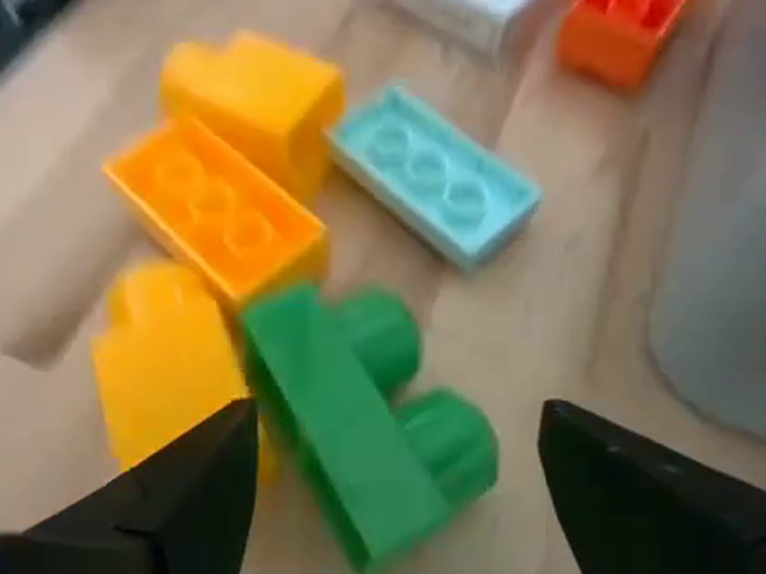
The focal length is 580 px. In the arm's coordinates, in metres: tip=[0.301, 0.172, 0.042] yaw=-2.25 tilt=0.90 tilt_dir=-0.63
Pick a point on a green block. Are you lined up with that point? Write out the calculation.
Green block: pixel (373, 430)
Going straight down, the gripper lands at: (403, 442)
Gap right in the picture ≈ -0.006 m
Gap up in the picture ≈ 0.003 m
Picture right, in the arm's axes = (cos(yaw), sin(yaw)) = (cos(-2.25), sin(-2.25)) = (-0.628, -0.778)
Picture up, in the arm's axes = (-sin(yaw), cos(yaw)) = (0.778, -0.628)
Move = gap right × picture right + gap up × picture up = -0.006 × (-0.628, -0.778) + 0.003 × (0.778, -0.628) = (0.006, 0.003) m
Goal = tip + move = (0.301, 0.172) + (0.006, 0.003) = (0.307, 0.175) m
Length of the move = √(0.006² + 0.003²) = 0.007 m
Lined up (within 0.02 m)? 0.007 < 0.02, so yes
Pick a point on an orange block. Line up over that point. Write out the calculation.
Orange block: pixel (212, 206)
Going straight down, the gripper lands at: (403, 442)
Gap right in the picture ≈ -0.050 m
Gap up in the picture ≈ 0.069 m
Picture right, in the arm's axes = (cos(yaw), sin(yaw)) = (cos(-2.25), sin(-2.25)) = (-0.628, -0.778)
Picture up, in the arm's axes = (-sin(yaw), cos(yaw)) = (0.778, -0.628)
Move = gap right × picture right + gap up × picture up = -0.050 × (-0.628, -0.778) + 0.069 × (0.778, -0.628) = (0.085, -0.004) m
Goal = tip + move = (0.301, 0.172) + (0.085, -0.004) = (0.386, 0.168) m
Length of the move = √(0.085² + (-0.004)²) = 0.085 m
Already lined up (within 0.02 m)? 0.085 ≥ 0.02, so no
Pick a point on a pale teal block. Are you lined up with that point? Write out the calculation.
Pale teal block: pixel (432, 170)
Going straight down, the gripper lands at: (403, 442)
Gap right in the picture ≈ 0.013 m
Gap up in the picture ≈ 0.090 m
Picture right, in the arm's axes = (cos(yaw), sin(yaw)) = (cos(-2.25), sin(-2.25)) = (-0.628, -0.778)
Picture up, in the arm's axes = (-sin(yaw), cos(yaw)) = (0.778, -0.628)
Move = gap right × picture right + gap up × picture up = 0.013 × (-0.628, -0.778) + 0.090 × (0.778, -0.628) = (0.062, -0.067) m
Goal = tip + move = (0.301, 0.172) + (0.062, -0.067) = (0.363, 0.105) m
Length of the move = √(0.062² + (-0.067)²) = 0.091 m
Lined up (within 0.02 m)? 0.091 ≥ 0.02, so no
